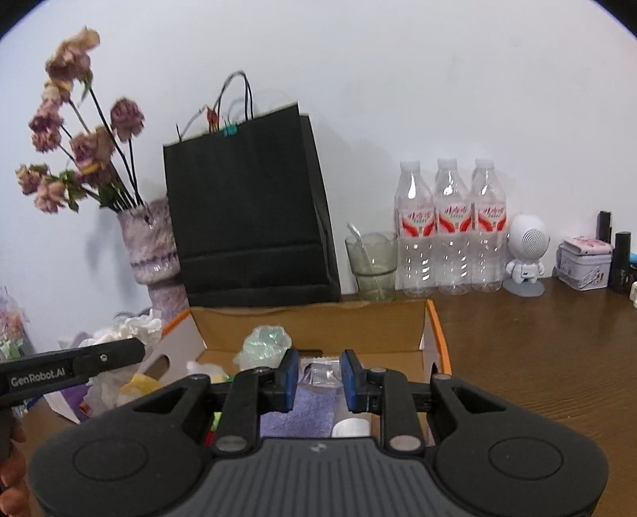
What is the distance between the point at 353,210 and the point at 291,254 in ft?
0.489

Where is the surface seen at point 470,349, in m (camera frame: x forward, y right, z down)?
(0.324, 0.184, 0.077)

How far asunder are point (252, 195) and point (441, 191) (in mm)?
287

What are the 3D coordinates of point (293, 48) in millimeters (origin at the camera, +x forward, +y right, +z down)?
(388, -46, -414)

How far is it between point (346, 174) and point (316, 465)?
18.82 inches

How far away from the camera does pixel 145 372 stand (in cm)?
29.7

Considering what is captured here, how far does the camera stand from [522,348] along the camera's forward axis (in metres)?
0.297

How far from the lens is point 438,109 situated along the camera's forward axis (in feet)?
1.287

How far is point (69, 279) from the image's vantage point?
721 millimetres

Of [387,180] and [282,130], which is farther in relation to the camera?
[387,180]

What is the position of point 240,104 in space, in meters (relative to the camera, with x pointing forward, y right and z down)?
(0.447, -0.143, -0.328)

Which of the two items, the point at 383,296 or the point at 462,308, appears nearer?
the point at 462,308

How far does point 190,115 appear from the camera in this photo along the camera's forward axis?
0.467 meters

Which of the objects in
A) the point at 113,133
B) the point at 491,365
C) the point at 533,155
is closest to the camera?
the point at 491,365

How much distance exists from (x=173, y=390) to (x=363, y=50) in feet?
1.738

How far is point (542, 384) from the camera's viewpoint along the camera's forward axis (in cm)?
23.5

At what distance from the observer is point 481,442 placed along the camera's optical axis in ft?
0.167

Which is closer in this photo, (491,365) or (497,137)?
(491,365)

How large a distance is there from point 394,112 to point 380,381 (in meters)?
0.458

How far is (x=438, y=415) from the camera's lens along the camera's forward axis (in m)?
0.077

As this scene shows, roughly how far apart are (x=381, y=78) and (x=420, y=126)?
0.103 metres

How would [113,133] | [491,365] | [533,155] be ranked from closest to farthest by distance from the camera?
1. [491,365]
2. [113,133]
3. [533,155]

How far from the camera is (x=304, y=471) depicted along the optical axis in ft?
0.156
